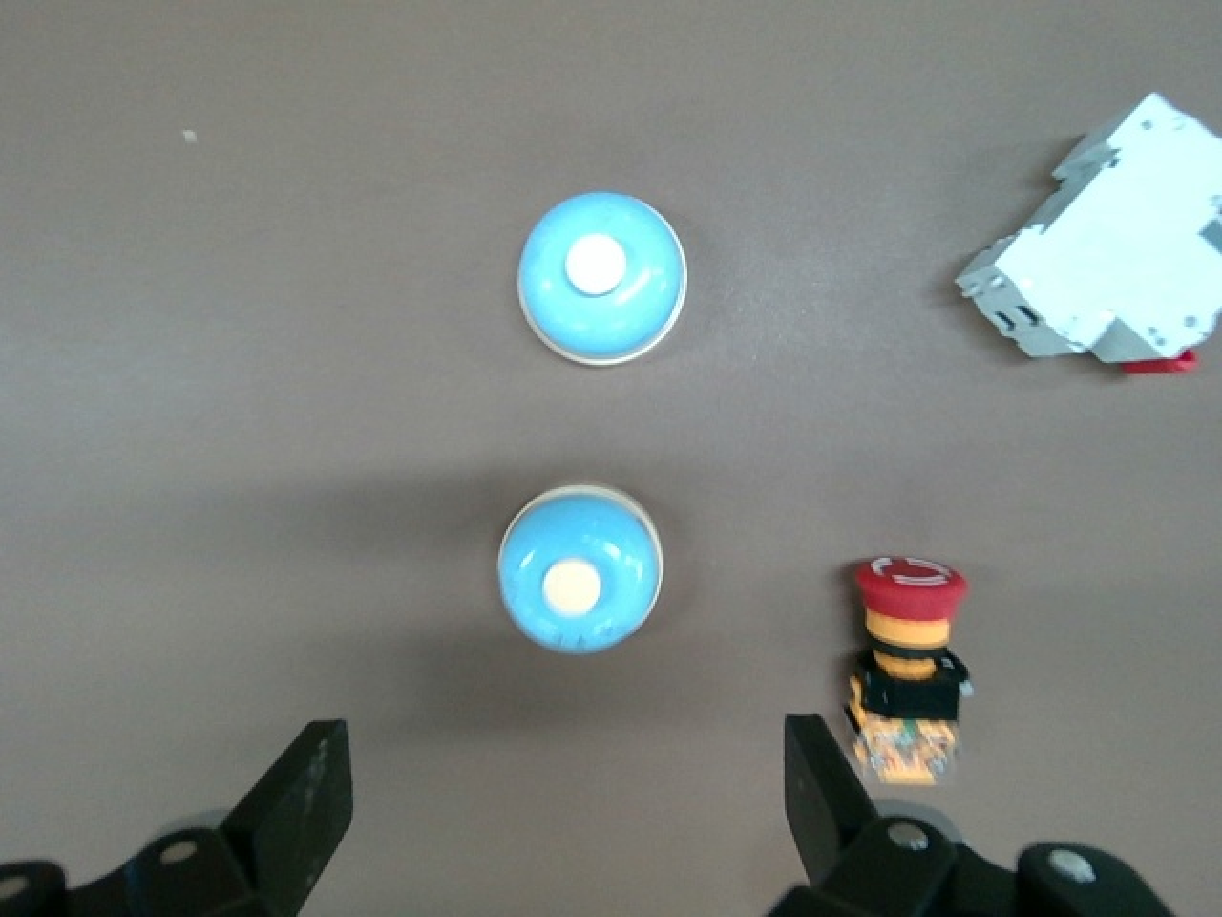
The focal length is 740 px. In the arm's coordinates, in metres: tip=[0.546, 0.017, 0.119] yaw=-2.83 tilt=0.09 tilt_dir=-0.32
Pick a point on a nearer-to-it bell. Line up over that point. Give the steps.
Nearer-to-it bell: pixel (583, 570)
Spot straight below the gripper: (602, 612)
Error right in the image: about -0.006 m
Error up in the image: about 0.016 m
Image right, in the arm's axes = (cos(yaw), sin(yaw)) = (cos(-2.83), sin(-2.83)) = (-0.952, -0.307)
Image up, in the arm's axes = (-sin(yaw), cos(yaw)) = (0.307, -0.952)
Move = error right * image right + error up * image up = -0.006 * (-0.952, -0.307) + 0.016 * (0.307, -0.952) = (0.011, -0.013) m
Target = tip + move = (0.546, 0.017) + (0.011, -0.013) = (0.557, 0.004) m
Length of the move = sqrt(0.011^2 + (-0.013)^2) = 0.017 m
Already lined up (within 0.02 m)? 0.017 < 0.02, so yes
